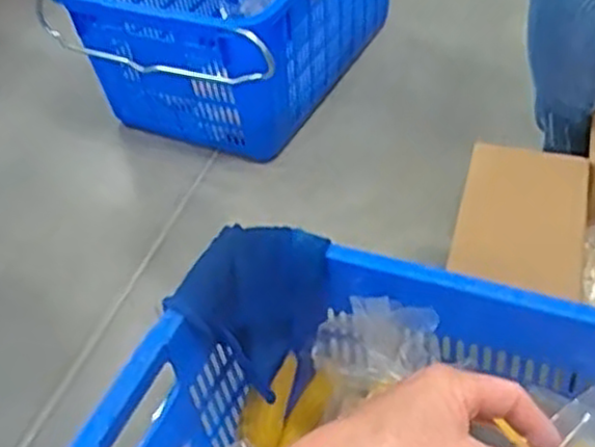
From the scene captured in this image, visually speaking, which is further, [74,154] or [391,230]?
[74,154]

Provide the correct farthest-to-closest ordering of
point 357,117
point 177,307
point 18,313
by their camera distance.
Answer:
point 357,117, point 18,313, point 177,307

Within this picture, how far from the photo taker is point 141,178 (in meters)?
1.437

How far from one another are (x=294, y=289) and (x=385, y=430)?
41.9cm

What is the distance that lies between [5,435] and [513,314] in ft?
2.397

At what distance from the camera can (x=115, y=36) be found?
1245 millimetres

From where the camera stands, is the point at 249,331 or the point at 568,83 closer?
the point at 249,331

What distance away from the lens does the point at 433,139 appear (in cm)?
138.4

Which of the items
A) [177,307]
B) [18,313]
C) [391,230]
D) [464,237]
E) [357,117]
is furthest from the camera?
[357,117]

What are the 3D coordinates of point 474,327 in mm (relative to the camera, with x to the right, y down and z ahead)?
(170, 100, 745)

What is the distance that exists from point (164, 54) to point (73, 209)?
29.2 cm

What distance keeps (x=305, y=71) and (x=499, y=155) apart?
0.506m

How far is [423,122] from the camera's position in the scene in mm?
1417

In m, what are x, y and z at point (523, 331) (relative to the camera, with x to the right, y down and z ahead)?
(0.211, 0.100, 0.721)

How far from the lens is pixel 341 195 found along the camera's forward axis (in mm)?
1294

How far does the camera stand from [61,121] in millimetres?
1493

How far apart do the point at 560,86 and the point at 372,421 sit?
0.686 meters

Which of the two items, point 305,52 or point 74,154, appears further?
point 74,154

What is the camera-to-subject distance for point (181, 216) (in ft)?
4.137

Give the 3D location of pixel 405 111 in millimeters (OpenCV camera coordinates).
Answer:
(204, -211, 1436)

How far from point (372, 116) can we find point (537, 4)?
0.588m

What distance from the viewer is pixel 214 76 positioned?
1207 millimetres

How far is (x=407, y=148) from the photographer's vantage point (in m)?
1.375
